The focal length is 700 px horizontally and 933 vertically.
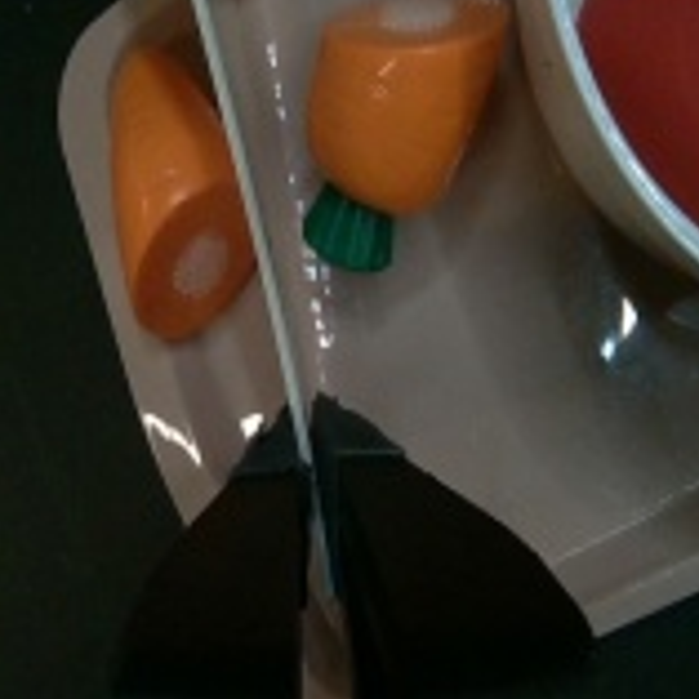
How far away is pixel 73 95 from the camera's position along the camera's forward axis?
175 millimetres

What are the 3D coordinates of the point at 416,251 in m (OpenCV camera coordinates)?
(0.016, -0.018, 0.177)

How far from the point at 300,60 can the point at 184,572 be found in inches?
4.70

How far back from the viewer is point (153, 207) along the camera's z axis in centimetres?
15.6

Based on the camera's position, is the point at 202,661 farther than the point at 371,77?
No

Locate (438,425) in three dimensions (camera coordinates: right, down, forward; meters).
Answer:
(0.022, 0.014, 0.179)

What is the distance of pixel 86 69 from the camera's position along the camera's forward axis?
17.4 cm

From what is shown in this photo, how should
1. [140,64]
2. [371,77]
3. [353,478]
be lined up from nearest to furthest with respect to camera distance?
[353,478] < [371,77] < [140,64]

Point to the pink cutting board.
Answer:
(536, 389)

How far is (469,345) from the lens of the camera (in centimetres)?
17.7

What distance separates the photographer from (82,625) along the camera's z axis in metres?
0.193

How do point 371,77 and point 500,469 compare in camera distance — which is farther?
point 500,469

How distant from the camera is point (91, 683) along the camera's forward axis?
19.4 centimetres

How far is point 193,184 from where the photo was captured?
0.155m

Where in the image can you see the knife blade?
(224, 122)

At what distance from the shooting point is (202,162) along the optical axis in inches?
6.14

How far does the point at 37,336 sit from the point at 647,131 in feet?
0.505

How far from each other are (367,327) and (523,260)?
4.0cm

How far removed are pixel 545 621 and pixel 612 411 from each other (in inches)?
4.14
